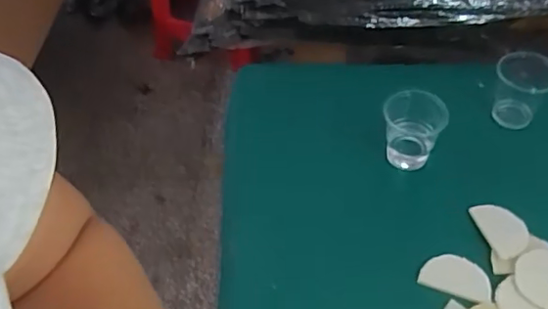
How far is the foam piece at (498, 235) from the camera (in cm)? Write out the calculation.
Edges: (479, 205), (514, 257)
Physical size ~ 6.6 cm
Size in the image = sqrt((514 - 479)**2 + (257 - 205)**2) = 63 px
Focal length ~ 580 px
Depth = focal length * physical size / size in the image = 580 * 6.6 / 63 = 60.8 cm
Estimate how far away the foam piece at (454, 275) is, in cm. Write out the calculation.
Edges: (420, 269), (491, 293)
Physical size ~ 7.4 cm
Size in the image = sqrt((491 - 420)**2 + (293 - 269)**2) = 75 px
Depth = focal length * physical size / size in the image = 580 * 7.4 / 75 = 57.2 cm
